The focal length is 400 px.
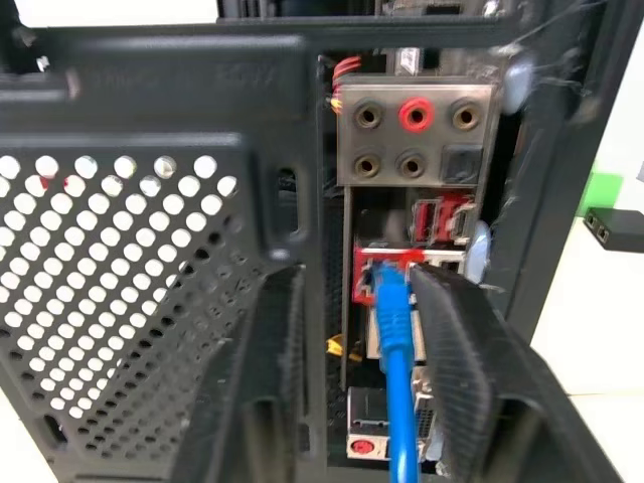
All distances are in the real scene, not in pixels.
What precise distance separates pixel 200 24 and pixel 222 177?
3.8 cm

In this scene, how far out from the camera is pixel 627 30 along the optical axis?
0.085m

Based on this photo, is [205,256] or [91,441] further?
[91,441]

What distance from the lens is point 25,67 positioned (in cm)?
9.7

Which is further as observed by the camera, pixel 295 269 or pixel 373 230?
pixel 373 230

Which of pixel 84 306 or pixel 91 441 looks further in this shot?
pixel 91 441

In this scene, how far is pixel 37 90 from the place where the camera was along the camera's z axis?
3.91 inches

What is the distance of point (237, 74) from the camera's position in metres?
0.095

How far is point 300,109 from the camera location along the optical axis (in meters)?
0.101

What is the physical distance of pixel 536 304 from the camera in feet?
0.410

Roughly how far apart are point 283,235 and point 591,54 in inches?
3.52

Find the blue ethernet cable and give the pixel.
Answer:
[394,333]

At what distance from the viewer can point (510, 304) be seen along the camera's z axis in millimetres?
125

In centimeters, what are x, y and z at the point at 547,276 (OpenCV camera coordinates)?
(7.0, 1.0, 11.9)

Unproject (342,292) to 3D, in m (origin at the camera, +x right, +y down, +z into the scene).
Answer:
(0.009, 0.017, 0.139)

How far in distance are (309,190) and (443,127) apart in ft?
0.135

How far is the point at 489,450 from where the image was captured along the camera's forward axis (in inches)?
2.48
